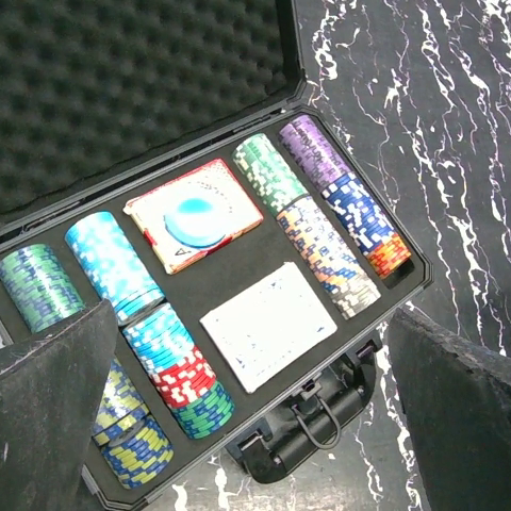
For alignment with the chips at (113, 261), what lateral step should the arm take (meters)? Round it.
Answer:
0.10 meters to the left
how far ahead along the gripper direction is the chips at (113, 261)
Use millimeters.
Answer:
~129 millimeters
